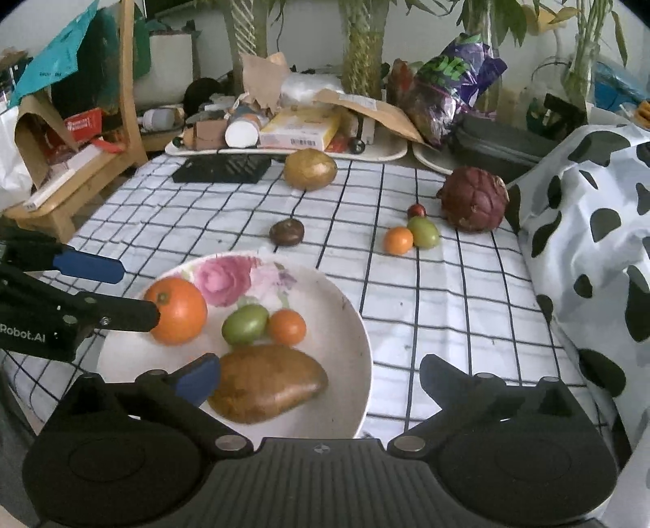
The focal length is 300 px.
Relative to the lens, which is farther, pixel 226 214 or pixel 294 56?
pixel 294 56

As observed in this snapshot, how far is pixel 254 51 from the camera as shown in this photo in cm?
46.3

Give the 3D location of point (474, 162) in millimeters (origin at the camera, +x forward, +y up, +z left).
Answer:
(356, 165, -210)

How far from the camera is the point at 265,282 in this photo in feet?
0.827

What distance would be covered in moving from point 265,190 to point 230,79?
2.012ft

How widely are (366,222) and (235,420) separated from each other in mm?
242

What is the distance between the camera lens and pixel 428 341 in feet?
0.742

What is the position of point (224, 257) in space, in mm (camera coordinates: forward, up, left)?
(250, 22, 82)

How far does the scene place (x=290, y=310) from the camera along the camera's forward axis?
22.2 centimetres

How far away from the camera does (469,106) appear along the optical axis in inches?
14.90

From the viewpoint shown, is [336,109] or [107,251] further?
[336,109]

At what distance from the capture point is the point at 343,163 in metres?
0.412

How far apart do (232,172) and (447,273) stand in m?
0.311

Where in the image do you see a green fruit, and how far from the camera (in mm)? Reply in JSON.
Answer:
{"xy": [245, 323], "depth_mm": 210}

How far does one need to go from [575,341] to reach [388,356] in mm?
182

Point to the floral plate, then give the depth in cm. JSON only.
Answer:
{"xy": [349, 325], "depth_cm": 20.8}

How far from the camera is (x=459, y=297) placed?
0.253m

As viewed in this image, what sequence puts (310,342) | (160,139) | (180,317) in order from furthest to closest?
(160,139) > (310,342) > (180,317)

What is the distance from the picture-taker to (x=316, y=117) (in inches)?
17.95
